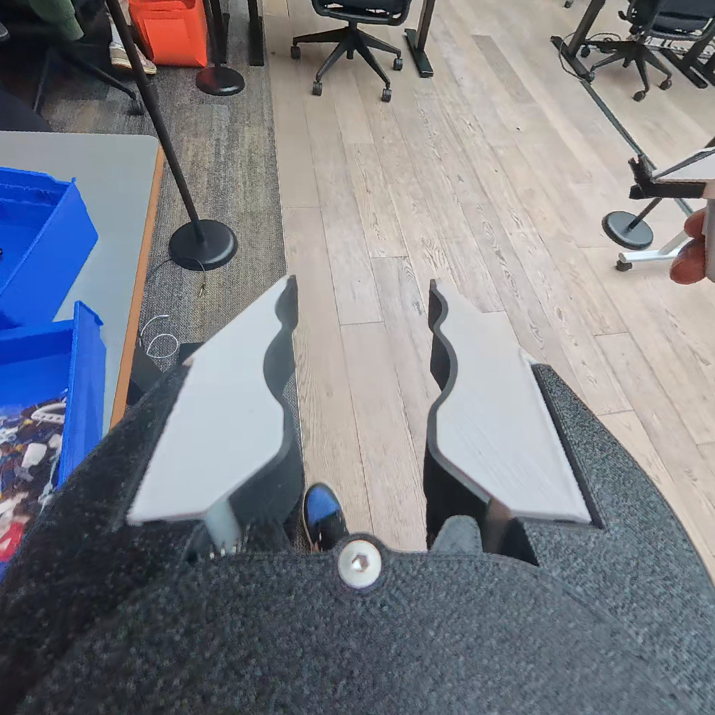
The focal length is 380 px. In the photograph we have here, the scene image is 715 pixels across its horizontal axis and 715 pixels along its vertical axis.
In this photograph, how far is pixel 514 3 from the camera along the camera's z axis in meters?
2.943

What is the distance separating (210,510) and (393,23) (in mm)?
2390

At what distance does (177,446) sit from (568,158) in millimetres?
2545

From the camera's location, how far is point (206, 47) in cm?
194.0

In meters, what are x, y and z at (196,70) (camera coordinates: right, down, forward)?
(-0.885, -1.588, 1.966)

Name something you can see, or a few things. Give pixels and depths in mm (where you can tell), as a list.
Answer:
- counter [116, 173]: 654 mm
- wood floor [481, 212]: 1702 mm
- blue shoe [323, 509]: 1028 mm
- black pole [174, 158]

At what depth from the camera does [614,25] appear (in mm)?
2920

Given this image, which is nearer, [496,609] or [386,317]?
[496,609]

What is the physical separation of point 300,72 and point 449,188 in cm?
118.2

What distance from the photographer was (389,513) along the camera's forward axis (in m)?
1.102

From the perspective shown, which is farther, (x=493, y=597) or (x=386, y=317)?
(x=386, y=317)

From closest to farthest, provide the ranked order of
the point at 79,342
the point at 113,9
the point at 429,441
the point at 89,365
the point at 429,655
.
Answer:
1. the point at 429,655
2. the point at 429,441
3. the point at 79,342
4. the point at 89,365
5. the point at 113,9

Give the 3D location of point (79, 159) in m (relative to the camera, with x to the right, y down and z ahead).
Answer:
(-0.491, -0.354, 0.657)

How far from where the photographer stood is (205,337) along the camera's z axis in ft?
4.203

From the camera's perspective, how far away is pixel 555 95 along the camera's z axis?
2.297 meters

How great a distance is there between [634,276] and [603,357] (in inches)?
20.47

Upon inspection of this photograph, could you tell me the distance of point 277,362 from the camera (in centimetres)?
9.7

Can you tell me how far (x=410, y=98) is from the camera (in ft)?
6.801
